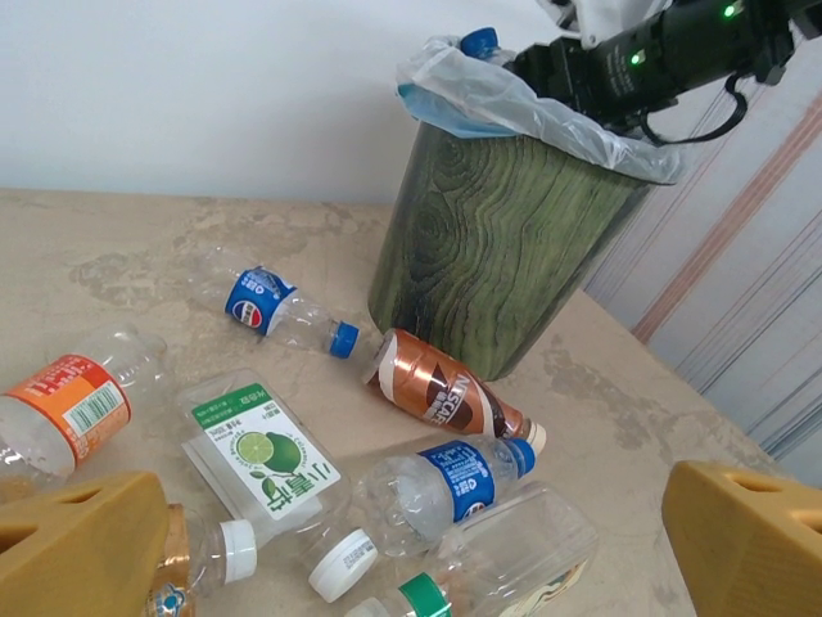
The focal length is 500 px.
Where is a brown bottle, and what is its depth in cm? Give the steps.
Position in the image: (443, 392)
Endpoints: (377, 355), (521, 438)
Apparent size = √((521 - 377)² + (438 - 355)²) = 166 px
True size ≈ 14.3 cm
Distance = focal length × true size / apparent size = 500 × 14.3 / 166 = 43.1 cm
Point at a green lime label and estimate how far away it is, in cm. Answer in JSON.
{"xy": [263, 450], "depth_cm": 31.4}
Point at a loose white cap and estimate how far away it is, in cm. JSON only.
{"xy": [341, 566], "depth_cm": 27.6}
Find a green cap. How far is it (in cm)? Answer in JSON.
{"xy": [425, 595], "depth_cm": 27.3}
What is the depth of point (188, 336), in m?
0.420
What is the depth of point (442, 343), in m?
0.478
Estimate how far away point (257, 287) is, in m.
0.424
